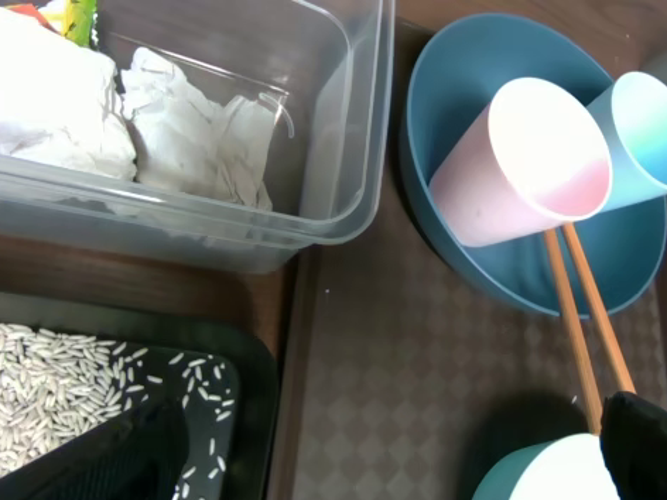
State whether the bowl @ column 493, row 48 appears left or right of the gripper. Right.
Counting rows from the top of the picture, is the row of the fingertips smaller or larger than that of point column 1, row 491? Smaller.
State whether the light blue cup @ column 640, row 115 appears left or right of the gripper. Right.
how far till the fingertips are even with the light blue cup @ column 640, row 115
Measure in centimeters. Approx. 23.2 cm.
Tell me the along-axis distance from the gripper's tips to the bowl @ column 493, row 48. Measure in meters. Approx. 0.272 m.
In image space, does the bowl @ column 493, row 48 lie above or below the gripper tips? Above.
